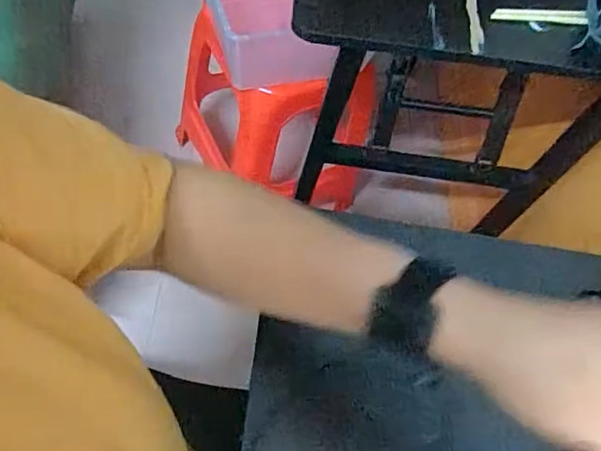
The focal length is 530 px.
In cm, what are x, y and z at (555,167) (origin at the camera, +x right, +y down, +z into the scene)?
(34.9, -8.5, 78.9)

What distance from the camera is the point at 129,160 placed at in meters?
0.32

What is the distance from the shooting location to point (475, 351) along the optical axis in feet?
0.93

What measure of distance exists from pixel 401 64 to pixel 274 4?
15.19 inches

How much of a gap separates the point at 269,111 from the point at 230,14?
221 mm

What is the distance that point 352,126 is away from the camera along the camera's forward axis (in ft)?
2.62

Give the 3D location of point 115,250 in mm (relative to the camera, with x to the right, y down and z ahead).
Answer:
(-112, 15, 307)

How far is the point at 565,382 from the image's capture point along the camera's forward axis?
270mm

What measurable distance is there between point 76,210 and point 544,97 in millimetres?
965

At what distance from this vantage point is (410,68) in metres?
0.73

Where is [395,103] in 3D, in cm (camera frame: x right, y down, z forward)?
(13.1, -17.7, 77.5)

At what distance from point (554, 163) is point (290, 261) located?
567 mm

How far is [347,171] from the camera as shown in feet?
2.77

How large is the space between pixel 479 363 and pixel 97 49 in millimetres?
1457

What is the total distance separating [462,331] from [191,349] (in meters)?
0.82

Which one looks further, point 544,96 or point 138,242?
point 544,96

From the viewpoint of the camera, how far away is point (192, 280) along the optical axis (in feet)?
1.30

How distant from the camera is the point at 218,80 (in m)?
1.24

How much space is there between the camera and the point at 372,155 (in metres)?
0.83
